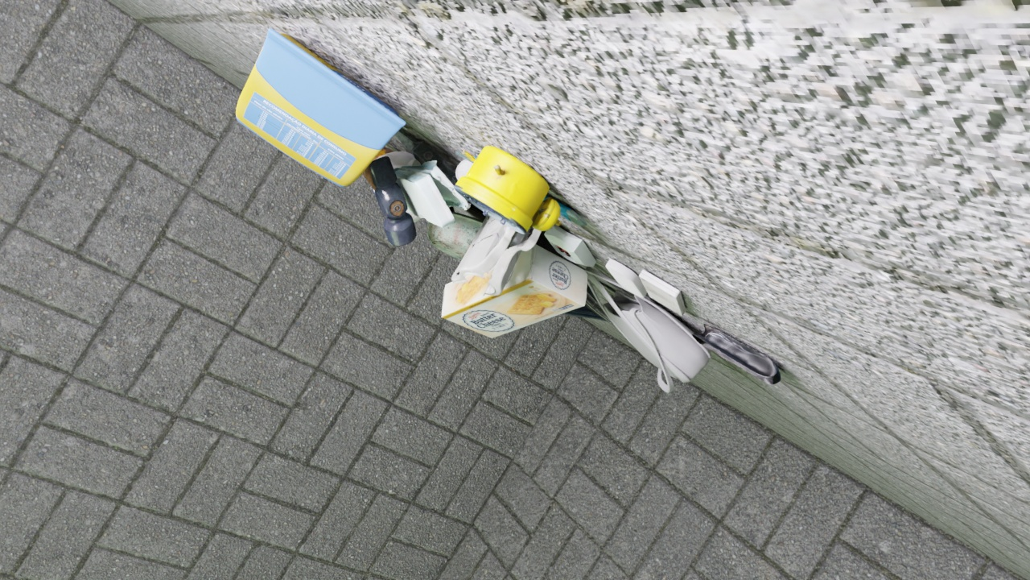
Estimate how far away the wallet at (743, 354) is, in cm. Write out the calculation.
Endpoints: (697, 333), (780, 380)
Real size ≈ 12.4 cm
Size in pixels = √((780 - 697)² + (380 - 333)²) = 95 px
Focal length ≈ 740 px
Depth = focal length · real size / size in pixels = 740 · 12.4 / 95 = 96.6 cm
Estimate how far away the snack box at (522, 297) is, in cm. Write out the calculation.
Endpoints: (443, 317), (583, 269)
Real size ≈ 21.5 cm
Size in pixels = √((583 - 443)² + (317 - 269)²) = 148 px
Depth = focal length · real size / size in pixels = 740 · 21.5 / 148 = 107.5 cm
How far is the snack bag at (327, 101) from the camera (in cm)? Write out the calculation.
Endpoints: (251, 69), (374, 157)
Real size ≈ 16.5 cm
Size in pixels = √((374 - 251)² + (157 - 69)²) = 151 px
Depth = focal length · real size / size in pixels = 740 · 16.5 / 151 = 80.9 cm
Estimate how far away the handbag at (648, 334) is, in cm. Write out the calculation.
Endpoints: (608, 263), (696, 375)
Real size ≈ 22.1 cm
Size in pixels = √((696 - 608)² + (375 - 263)²) = 142 px
Depth = focal length · real size / size in pixels = 740 · 22.1 / 142 = 115.2 cm
